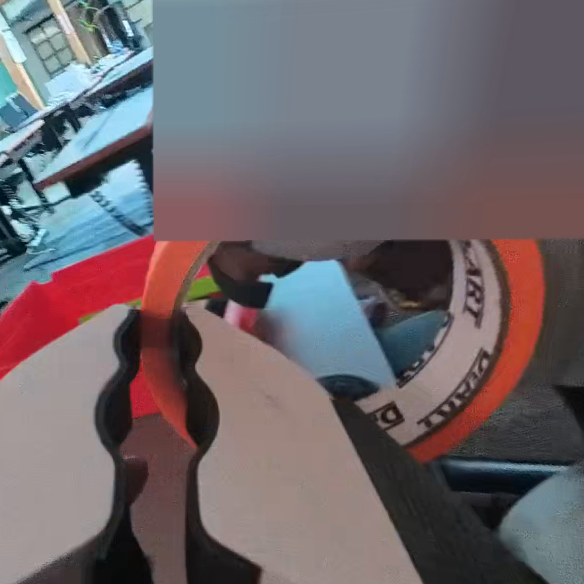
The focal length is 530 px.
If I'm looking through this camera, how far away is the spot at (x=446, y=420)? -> roughly 15.5 cm
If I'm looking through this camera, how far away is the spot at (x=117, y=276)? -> roughly 62.3 cm
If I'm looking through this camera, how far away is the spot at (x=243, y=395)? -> roughly 9.5 cm
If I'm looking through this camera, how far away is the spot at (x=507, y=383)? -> roughly 14.9 cm
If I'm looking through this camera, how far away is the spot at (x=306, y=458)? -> roughly 8.3 cm
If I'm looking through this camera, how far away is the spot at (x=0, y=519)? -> roughly 6.2 cm
